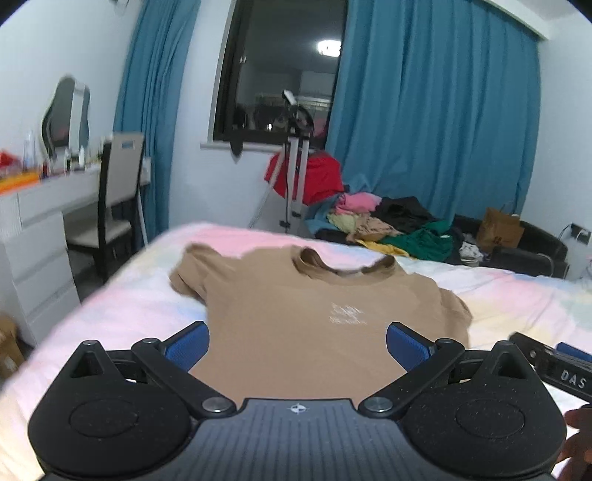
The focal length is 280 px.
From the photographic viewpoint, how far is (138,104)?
1.509 m

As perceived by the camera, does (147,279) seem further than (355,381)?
Yes

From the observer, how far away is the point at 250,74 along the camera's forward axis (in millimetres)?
1638

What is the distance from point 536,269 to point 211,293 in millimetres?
1532

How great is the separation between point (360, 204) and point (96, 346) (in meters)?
1.544

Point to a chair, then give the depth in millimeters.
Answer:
(118, 200), 1207 millimeters

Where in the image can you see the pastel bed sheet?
(130, 303)

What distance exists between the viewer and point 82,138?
124.3 centimetres

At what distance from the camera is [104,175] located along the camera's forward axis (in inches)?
40.32

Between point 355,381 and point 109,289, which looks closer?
point 355,381

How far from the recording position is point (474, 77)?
1295 mm

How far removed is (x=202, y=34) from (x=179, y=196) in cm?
124.2

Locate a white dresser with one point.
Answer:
[37,237]

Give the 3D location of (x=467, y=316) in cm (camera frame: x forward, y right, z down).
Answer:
(48.8, 34.8, 12.3)

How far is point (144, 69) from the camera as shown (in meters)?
1.392

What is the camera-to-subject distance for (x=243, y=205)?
1.847m

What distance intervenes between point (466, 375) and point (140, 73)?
2249 millimetres

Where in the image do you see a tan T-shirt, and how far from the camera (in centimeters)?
[296, 315], 46.6 centimeters

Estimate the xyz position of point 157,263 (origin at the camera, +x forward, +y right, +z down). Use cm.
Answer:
(54.8, -30.8, 1.6)

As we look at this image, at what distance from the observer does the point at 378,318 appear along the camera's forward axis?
0.480m

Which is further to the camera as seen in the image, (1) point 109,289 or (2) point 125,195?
(2) point 125,195
